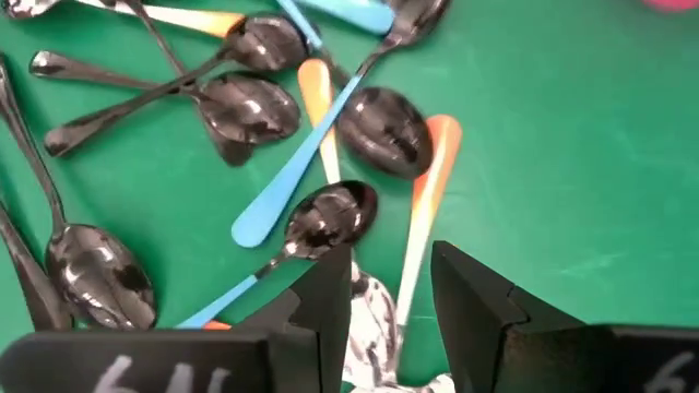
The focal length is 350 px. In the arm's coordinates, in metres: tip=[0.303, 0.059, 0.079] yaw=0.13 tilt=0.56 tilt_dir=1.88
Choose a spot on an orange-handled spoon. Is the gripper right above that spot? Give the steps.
Orange-handled spoon: at (423, 213)
Going straight down, the gripper lands at: (391, 261)
Offset right in the image ≈ 0.017 m
Offset up in the image ≈ 0.025 m
Image right, in the arm's axes = (cos(yaw), sin(yaw)) = (cos(0.13), sin(0.13)) = (0.992, 0.130)
Image up, in the arm's axes = (-sin(yaw), cos(yaw)) = (-0.130, 0.992)
Move = offset right × image right + offset up × image up = 0.017 × (0.992, 0.130) + 0.025 × (-0.130, 0.992) = (0.014, 0.027) m
New position = tip + move = (0.303, 0.059) + (0.014, 0.027) = (0.317, 0.086) m
Length of the move = √(0.014² + 0.027²) = 0.030 m
Lined up (within 0.02 m)? 0.030 ≥ 0.02, so no
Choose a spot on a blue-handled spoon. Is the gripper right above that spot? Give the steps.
Blue-handled spoon: at (294, 174)
Going straight down, the gripper lands at: (391, 261)
Offset right in the image ≈ -0.052 m
Offset up in the image ≈ 0.048 m
Image right, in the arm's axes = (cos(yaw), sin(yaw)) = (cos(0.13), sin(0.13)) = (0.992, 0.130)
Image up, in the arm's axes = (-sin(yaw), cos(yaw)) = (-0.130, 0.992)
Move = offset right × image right + offset up × image up = -0.052 × (0.992, 0.130) + 0.048 × (-0.130, 0.992) = (-0.058, 0.041) m
New position = tip + move = (0.303, 0.059) + (-0.058, 0.041) = (0.245, 0.100) m
Length of the move = √((-0.058)² + 0.041²) = 0.071 m
Lined up (within 0.02 m)? 0.071 ≥ 0.02, so no
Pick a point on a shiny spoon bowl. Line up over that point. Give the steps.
Shiny spoon bowl: at (370, 326)
Going straight down, the gripper lands at: (391, 261)
Offset right in the image ≈ -0.010 m
Offset up in the image ≈ -0.030 m
Image right, in the arm's axes = (cos(yaw), sin(yaw)) = (cos(0.13), sin(0.13)) = (0.992, 0.130)
Image up, in the arm's axes = (-sin(yaw), cos(yaw)) = (-0.130, 0.992)
Move = offset right × image right + offset up × image up = -0.010 × (0.992, 0.130) + (-0.030) × (-0.130, 0.992) = (-0.006, -0.031) m
New position = tip + move = (0.303, 0.059) + (-0.006, -0.031) = (0.297, 0.028) m
Length of the move = √((-0.006)² + (-0.031)²) = 0.032 m
Lined up before the move (within 0.02 m)? 0.032 ≥ 0.02, so no
